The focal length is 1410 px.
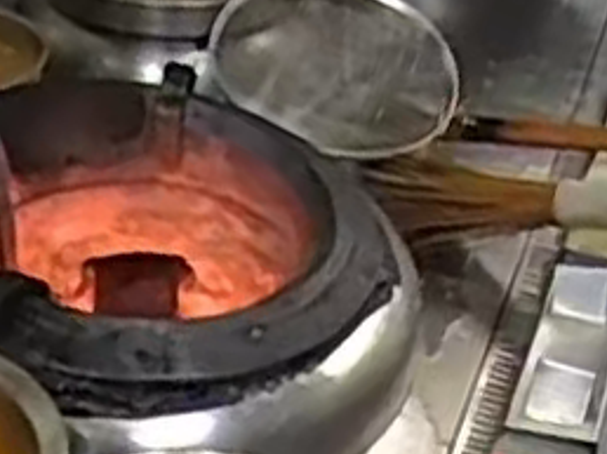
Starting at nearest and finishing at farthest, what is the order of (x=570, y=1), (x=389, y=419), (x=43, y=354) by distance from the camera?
(x=43, y=354) → (x=389, y=419) → (x=570, y=1)

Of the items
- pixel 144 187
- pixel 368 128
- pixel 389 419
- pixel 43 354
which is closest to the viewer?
pixel 43 354

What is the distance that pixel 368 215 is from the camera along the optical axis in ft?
4.417

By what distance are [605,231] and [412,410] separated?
0.255 metres

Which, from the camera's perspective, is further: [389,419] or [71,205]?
[71,205]

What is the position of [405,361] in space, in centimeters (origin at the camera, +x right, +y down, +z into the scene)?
(9.1, 12.0, 125.3)

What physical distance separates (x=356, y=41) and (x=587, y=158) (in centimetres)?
32.3

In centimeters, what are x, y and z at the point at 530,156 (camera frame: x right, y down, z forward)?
(24.6, -7.7, 151.9)

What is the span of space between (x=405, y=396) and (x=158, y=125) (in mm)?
371

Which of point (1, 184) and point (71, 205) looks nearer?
point (1, 184)

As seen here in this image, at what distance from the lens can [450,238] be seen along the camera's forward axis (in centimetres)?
141.7

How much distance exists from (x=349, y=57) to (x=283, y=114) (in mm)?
99

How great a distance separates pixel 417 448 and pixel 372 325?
0.118 meters

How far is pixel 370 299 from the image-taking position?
1.238 meters

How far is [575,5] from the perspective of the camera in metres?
2.008

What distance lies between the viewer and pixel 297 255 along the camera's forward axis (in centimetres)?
143.7

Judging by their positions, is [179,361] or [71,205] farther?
[71,205]

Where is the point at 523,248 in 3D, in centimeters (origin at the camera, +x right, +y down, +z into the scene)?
(22.3, 2.1, 142.1)

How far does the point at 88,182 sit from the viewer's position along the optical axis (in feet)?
4.737

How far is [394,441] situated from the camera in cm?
124.3

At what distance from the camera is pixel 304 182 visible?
1.410 meters

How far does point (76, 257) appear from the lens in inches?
59.19

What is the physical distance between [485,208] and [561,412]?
339mm
